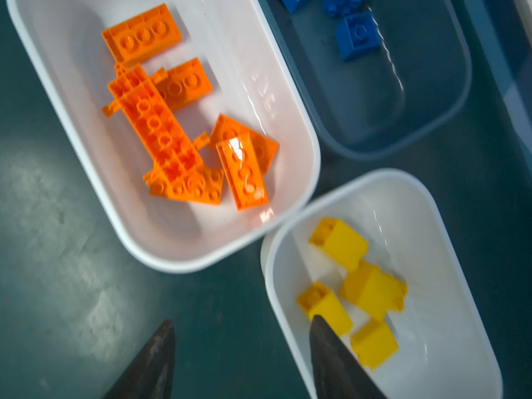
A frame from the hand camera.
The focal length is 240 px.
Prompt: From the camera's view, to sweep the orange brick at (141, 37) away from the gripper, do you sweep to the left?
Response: yes

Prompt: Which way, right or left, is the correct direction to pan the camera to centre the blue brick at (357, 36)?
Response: right

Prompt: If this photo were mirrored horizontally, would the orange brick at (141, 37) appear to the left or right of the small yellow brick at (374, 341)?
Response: right

